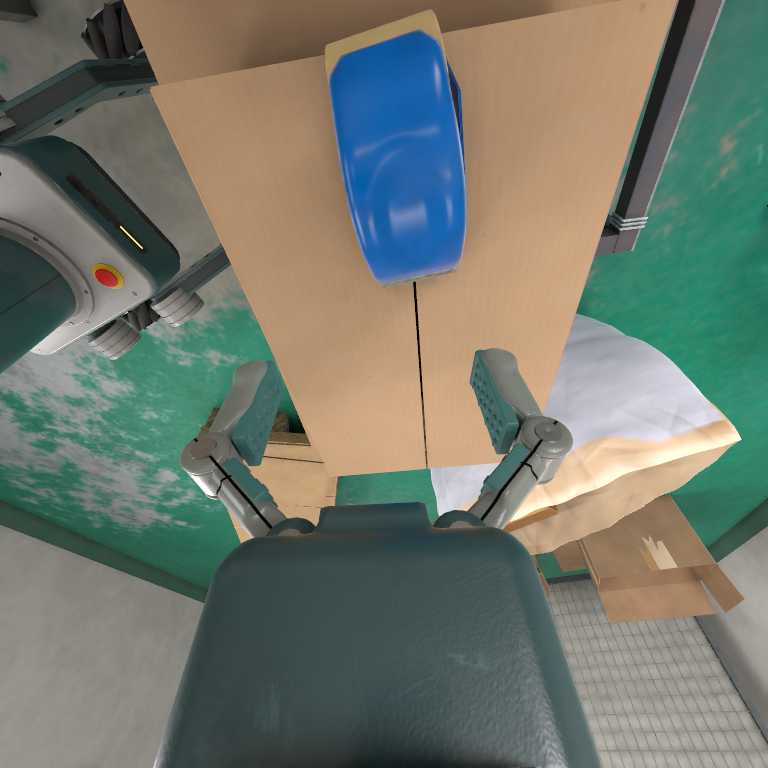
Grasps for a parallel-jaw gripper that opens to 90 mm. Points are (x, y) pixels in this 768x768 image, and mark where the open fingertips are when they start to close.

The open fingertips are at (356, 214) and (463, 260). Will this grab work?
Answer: No

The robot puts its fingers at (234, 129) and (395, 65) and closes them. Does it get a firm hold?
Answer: No

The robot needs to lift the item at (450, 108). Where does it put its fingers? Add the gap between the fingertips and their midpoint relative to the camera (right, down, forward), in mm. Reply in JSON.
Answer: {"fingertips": [[331, 201], [478, 163]], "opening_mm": 77, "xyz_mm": [10, -103, 167]}

